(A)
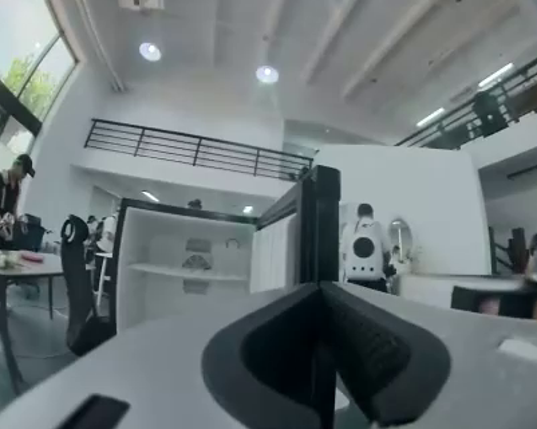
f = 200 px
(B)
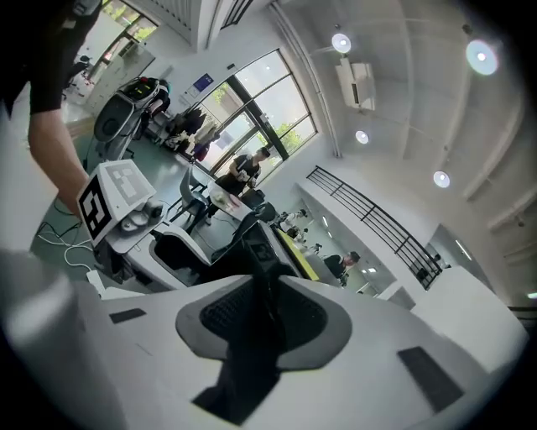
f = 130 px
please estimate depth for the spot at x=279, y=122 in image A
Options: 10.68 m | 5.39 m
5.39 m
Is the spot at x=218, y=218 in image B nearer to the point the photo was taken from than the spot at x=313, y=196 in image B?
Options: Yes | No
Yes
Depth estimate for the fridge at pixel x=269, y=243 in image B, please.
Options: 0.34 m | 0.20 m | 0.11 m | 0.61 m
0.11 m
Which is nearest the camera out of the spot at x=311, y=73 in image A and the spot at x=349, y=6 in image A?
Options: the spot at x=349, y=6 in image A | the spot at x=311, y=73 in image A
the spot at x=349, y=6 in image A
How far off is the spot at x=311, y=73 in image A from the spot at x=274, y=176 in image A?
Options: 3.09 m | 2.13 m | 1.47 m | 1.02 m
3.09 m
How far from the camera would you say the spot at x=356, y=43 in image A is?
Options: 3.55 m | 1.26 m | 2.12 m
3.55 m
